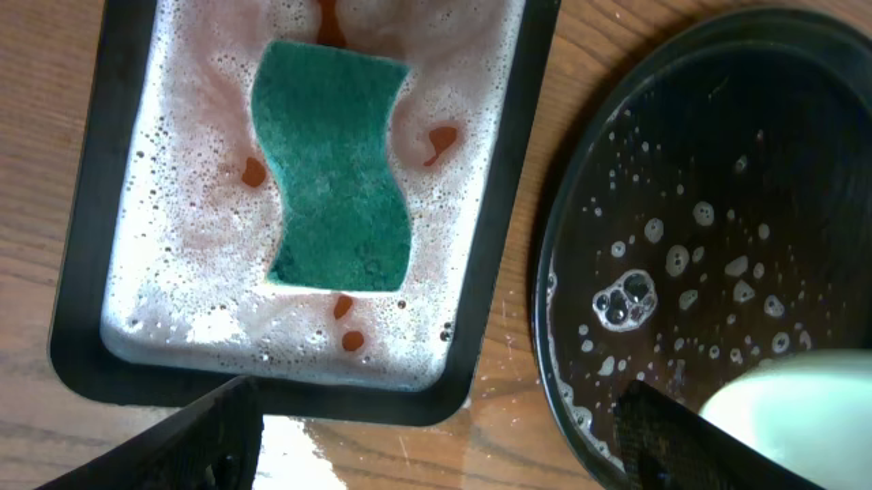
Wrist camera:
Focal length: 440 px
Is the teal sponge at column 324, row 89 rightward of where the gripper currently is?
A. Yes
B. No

B

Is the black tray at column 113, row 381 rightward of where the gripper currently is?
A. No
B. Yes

A

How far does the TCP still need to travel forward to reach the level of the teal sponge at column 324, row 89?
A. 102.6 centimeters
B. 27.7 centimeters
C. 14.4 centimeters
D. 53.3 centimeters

C

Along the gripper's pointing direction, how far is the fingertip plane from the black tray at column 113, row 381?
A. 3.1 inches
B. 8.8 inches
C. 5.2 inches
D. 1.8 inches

A

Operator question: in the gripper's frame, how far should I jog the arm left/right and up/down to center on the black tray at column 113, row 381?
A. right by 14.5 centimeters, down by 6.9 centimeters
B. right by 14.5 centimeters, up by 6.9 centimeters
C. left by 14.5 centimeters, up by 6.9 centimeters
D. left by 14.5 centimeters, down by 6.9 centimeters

D

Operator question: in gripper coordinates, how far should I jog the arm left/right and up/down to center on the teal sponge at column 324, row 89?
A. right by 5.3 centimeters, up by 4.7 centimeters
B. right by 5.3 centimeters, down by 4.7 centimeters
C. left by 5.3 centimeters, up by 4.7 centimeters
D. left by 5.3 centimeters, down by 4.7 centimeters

C

